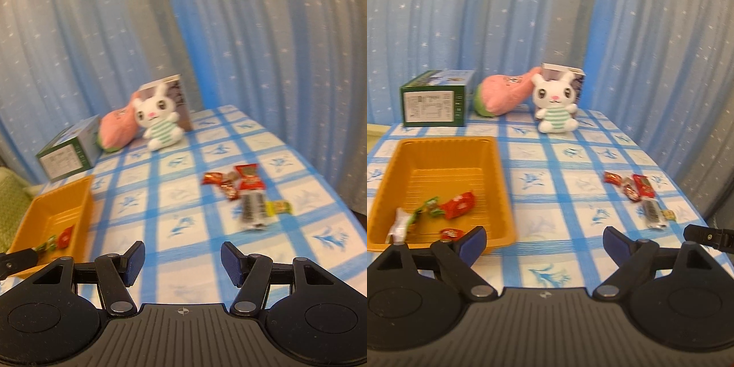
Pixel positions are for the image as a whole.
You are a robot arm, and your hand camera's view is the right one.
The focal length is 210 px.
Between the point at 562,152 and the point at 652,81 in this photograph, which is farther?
the point at 652,81

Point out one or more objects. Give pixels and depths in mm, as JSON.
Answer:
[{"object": "pink plush", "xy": [505, 93], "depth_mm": 611}, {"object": "green box", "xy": [434, 103], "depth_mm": 514}, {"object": "orange tray", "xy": [407, 156], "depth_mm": 375}, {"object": "white packet", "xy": [397, 225], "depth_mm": 256}, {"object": "dark bar", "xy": [653, 212], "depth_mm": 415}, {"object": "small red candy", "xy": [452, 233], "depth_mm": 295}]

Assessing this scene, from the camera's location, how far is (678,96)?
2.750 ft

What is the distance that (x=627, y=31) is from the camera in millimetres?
680

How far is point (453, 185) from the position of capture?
396 millimetres

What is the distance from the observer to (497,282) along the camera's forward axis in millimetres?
271

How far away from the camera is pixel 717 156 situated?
39.56 inches

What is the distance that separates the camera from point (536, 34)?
73.3 cm

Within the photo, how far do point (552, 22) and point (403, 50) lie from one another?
728 mm

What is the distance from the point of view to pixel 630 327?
0.147ft

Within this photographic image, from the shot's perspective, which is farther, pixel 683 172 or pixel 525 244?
pixel 683 172

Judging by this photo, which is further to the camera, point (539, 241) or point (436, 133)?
point (436, 133)

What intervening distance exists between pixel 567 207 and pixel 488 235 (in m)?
0.162

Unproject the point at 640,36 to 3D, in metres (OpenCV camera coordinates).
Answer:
(0.373, -0.591, 0.669)

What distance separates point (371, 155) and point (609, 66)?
3.031 feet

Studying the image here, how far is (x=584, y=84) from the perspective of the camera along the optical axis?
86.6 centimetres

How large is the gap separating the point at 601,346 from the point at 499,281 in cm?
26.6

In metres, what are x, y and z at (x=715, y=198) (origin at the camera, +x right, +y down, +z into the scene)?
(1.082, 0.104, 1.107)
